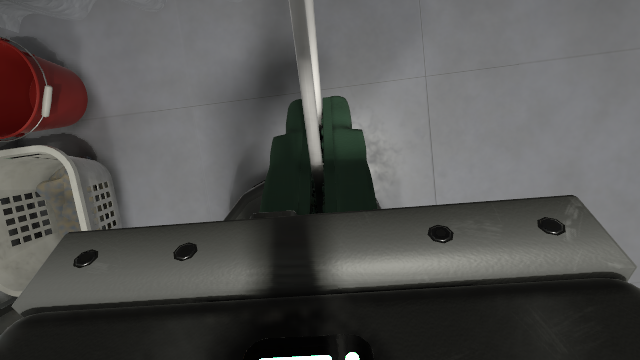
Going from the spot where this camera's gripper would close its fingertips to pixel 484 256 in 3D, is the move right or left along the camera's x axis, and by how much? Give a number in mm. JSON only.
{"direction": "right", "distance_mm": 29}

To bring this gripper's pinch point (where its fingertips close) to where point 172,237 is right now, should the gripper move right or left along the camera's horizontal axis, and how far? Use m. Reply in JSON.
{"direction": "left", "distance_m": 0.031}

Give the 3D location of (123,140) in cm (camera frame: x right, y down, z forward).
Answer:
(-69.2, -13.9, 130.2)

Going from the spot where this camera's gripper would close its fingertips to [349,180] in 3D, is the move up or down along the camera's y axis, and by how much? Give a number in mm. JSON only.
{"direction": "down", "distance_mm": 27}

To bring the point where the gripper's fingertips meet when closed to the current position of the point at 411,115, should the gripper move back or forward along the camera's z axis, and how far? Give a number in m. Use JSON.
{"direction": "forward", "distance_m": 1.093}

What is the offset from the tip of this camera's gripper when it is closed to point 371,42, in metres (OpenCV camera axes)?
(0.171, -0.429, 1.065)

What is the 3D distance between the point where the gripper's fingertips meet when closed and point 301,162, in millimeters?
49

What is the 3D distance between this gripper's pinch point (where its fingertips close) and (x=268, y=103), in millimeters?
1143

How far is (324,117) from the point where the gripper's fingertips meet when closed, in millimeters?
21

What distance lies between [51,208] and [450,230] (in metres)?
1.593

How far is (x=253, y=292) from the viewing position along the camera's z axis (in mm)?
65

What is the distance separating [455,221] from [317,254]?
0.093ft

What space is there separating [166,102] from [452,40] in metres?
0.987

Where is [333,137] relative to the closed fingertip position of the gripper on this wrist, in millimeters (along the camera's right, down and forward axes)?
(5, 12, -35)

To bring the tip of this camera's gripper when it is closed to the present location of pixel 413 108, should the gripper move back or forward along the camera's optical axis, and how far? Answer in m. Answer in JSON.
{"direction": "forward", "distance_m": 1.089}

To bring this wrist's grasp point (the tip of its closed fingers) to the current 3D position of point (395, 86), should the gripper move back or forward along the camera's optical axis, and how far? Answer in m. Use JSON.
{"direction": "forward", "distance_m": 1.082}

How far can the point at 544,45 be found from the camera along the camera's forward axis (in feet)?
3.965

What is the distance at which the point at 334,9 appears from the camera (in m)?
1.217

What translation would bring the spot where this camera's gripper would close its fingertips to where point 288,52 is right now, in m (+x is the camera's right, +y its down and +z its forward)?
(-0.106, -0.401, 1.079)

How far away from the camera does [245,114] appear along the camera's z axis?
127.4 cm
